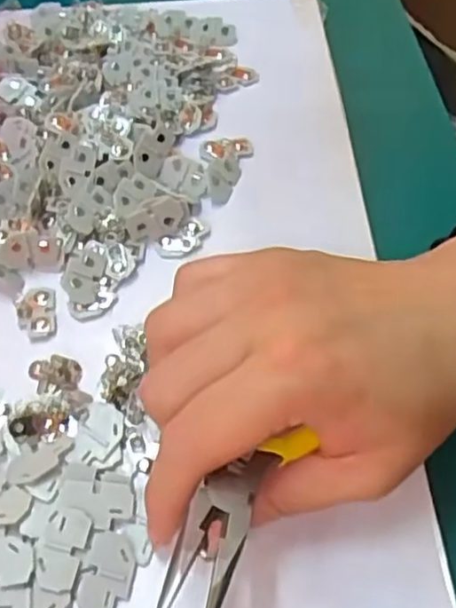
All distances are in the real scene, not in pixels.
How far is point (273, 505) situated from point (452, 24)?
3.319 feet

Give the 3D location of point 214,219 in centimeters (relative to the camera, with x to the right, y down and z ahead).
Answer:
(-0.7, -4.0, 32.2)

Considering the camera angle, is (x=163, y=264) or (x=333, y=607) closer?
(x=333, y=607)

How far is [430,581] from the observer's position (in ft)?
0.763

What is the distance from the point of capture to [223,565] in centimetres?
19.1

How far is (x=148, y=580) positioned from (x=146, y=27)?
12.02 inches

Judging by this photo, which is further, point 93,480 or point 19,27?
point 19,27

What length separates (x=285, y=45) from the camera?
388 mm

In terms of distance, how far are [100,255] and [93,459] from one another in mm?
95

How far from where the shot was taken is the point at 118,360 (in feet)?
0.907

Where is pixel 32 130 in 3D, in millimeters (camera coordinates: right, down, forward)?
(-100, -89, 337)

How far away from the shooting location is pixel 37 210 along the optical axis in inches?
12.33

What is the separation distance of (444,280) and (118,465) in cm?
13.5

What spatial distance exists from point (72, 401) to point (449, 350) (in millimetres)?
142

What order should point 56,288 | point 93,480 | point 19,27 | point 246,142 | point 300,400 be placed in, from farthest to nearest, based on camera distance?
point 19,27 → point 246,142 → point 56,288 → point 93,480 → point 300,400

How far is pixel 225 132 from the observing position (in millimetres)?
350

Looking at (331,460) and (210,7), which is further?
(210,7)

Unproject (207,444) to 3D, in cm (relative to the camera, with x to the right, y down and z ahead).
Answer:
(-0.6, 4.2, 20.3)

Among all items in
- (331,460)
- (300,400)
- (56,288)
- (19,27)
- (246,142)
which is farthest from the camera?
(19,27)

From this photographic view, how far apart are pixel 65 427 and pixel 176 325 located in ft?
0.229

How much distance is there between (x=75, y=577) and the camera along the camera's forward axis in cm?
22.9

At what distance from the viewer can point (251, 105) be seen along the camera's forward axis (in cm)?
36.4

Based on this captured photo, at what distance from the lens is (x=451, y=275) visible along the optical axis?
0.790 ft
